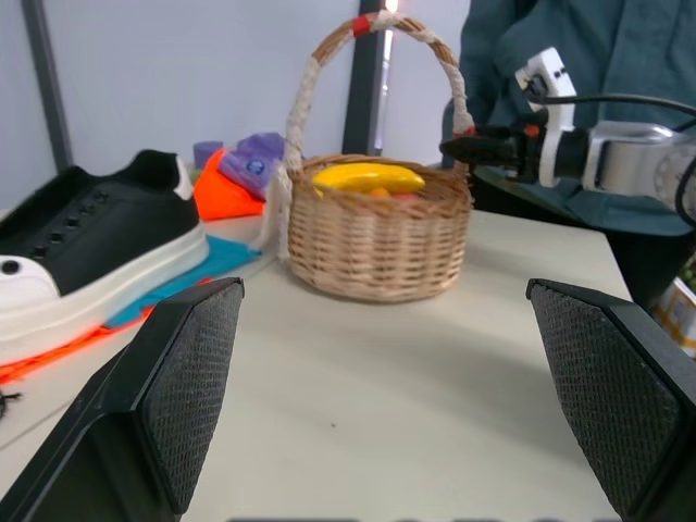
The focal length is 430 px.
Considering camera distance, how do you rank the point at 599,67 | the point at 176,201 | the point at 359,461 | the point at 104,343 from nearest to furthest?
the point at 359,461 → the point at 104,343 → the point at 176,201 → the point at 599,67

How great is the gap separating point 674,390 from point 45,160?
1.023 m

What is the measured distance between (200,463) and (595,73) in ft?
2.494

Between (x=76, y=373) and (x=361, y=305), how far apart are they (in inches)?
9.28

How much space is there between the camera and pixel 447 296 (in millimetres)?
443

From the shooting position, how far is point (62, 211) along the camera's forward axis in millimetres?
341

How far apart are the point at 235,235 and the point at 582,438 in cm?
51.1

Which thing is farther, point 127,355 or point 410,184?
point 410,184

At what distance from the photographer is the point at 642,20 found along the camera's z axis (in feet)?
1.950

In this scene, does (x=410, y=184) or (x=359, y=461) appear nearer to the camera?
(x=359, y=461)

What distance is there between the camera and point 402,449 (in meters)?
0.257

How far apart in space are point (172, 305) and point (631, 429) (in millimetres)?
79

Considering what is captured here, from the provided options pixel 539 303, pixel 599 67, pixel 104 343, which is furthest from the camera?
pixel 599 67

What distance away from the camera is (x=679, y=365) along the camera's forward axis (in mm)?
63

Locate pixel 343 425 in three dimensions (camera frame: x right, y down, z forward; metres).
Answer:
(-0.003, 0.103, 0.271)

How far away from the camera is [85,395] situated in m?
0.060

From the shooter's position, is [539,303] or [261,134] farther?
[261,134]

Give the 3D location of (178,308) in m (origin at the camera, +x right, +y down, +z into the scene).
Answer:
(-0.030, 0.008, 0.075)

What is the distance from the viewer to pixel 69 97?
83.0 cm

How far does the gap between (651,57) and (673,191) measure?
0.375 m

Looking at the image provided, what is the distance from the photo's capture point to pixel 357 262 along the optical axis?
0.393m

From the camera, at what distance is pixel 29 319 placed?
297 mm

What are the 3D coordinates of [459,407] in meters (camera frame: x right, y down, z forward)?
(0.077, 0.100, 0.294)
